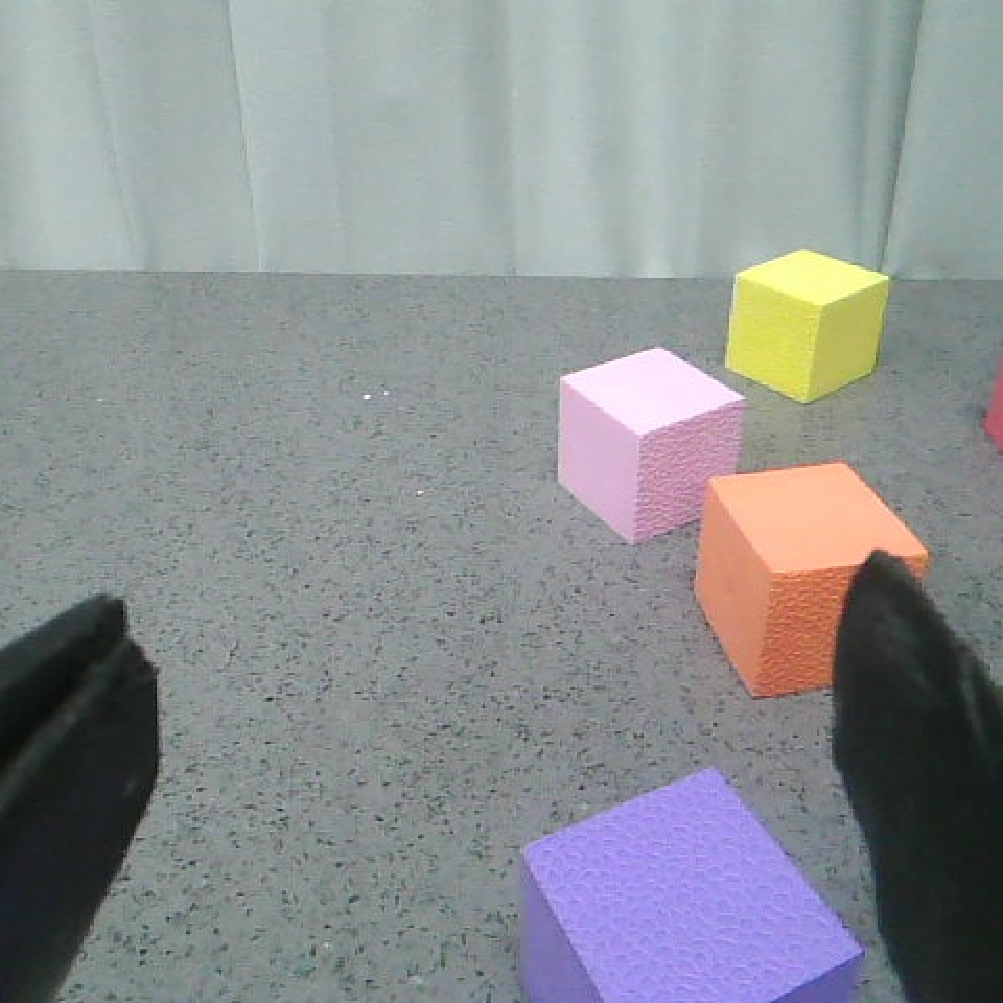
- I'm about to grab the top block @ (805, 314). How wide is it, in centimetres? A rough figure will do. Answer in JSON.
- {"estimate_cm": 8}
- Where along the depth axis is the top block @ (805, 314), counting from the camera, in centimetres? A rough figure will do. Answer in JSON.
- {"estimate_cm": 55}
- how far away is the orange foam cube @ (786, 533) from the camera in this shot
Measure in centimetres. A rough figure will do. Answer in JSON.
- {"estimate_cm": 37}
